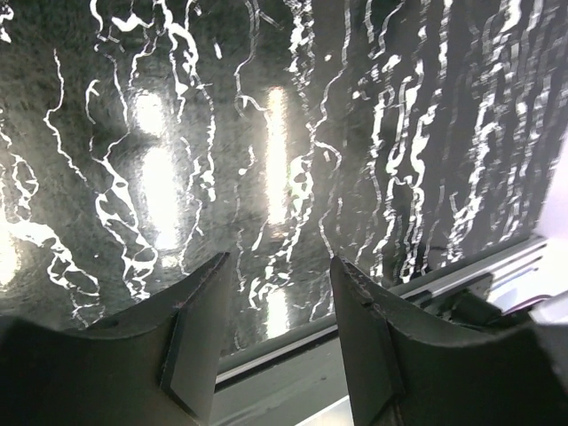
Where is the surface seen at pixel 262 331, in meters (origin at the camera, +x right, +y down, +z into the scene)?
(-0.025, 0.126, 0.377)

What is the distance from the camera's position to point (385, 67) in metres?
0.34

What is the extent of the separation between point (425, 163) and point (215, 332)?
0.38 metres

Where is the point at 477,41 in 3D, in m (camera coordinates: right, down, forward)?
(0.225, -0.205, 0.401)

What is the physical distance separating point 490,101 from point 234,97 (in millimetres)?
367

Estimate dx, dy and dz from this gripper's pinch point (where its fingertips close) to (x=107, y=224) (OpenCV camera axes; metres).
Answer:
(-0.130, -0.013, 0.106)

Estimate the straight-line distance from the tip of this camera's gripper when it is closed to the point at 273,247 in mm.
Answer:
196

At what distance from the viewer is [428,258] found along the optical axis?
0.51 m

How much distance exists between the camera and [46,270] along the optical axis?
24.3 centimetres

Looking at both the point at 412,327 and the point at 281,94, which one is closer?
the point at 412,327

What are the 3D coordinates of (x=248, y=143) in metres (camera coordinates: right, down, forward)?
(-0.031, -0.062, 0.292)

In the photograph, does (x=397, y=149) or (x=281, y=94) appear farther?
(x=397, y=149)

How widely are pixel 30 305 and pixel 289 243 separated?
220 millimetres

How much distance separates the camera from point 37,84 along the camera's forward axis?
20.6 cm

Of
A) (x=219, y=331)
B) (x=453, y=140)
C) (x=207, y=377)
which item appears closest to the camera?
(x=207, y=377)

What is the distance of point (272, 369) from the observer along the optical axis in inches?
15.95

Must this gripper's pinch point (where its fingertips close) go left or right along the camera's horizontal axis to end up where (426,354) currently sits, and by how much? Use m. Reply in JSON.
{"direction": "right", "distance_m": 0.023}

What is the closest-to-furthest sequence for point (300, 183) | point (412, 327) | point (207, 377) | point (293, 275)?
point (412, 327) < point (207, 377) < point (300, 183) < point (293, 275)

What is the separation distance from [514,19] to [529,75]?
9.6 cm

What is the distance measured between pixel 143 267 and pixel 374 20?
0.30 meters

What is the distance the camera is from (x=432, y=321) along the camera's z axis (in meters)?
0.08

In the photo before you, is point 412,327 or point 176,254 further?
point 176,254

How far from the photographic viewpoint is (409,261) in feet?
1.58

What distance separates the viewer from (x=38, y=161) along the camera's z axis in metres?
0.22

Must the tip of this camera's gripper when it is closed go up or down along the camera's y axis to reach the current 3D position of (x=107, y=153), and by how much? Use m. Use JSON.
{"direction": "up", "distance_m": 0.063}

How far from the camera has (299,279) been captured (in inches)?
14.92

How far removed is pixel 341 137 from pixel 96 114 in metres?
0.21
